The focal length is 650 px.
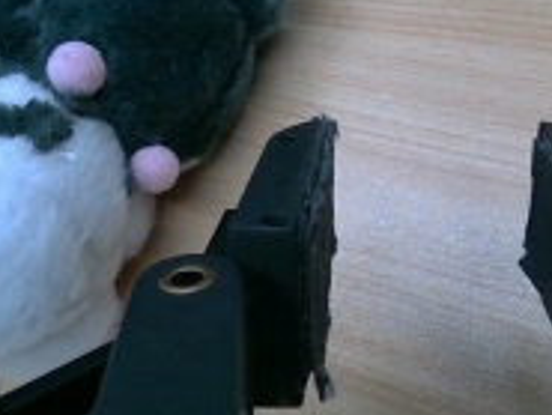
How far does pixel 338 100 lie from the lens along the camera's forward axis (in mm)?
163

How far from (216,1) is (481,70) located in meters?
0.066

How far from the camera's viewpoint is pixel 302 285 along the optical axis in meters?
0.076

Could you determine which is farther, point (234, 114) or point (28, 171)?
point (234, 114)

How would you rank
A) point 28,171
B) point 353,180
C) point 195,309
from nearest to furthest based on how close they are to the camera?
point 195,309
point 28,171
point 353,180

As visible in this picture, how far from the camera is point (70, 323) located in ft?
0.378

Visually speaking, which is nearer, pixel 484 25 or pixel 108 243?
pixel 108 243

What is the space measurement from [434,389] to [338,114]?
0.234 ft

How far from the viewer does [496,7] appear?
164 mm

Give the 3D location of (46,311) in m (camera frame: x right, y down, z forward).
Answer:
(-0.038, 0.017, 0.119)

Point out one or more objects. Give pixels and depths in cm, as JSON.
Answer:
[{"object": "plush", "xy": [31, 138], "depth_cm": 12.0}]

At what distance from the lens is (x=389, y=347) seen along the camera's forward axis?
0.418 feet

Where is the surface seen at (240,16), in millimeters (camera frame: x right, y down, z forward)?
(-8, -46, 155)

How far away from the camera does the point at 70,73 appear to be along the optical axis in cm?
12.7

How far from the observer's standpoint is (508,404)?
0.115 m

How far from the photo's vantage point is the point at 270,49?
180mm
